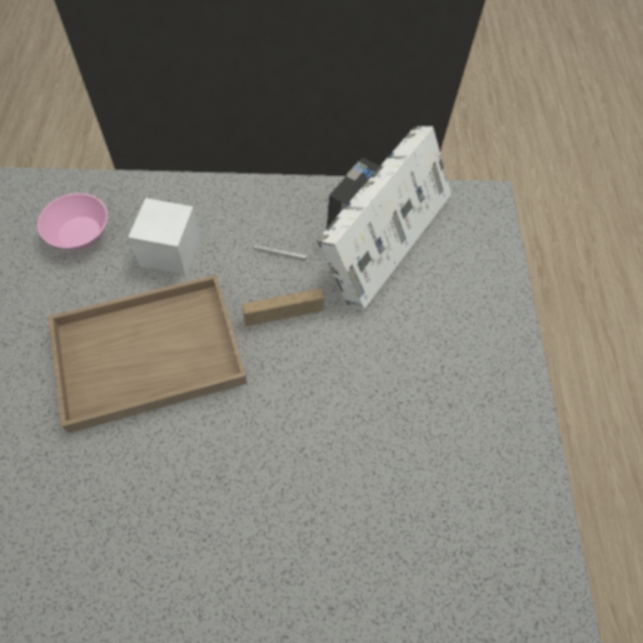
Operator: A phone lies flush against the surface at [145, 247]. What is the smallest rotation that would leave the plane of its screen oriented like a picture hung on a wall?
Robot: Approximately 1 deg.
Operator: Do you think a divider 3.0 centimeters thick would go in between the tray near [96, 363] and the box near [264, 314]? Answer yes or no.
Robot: No.
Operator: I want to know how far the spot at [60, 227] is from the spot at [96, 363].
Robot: Approximately 17.3 centimeters.
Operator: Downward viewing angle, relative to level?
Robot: Approximately 61 deg.
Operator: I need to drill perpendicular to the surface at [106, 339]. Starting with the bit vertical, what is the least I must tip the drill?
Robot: Approximately 0 deg.
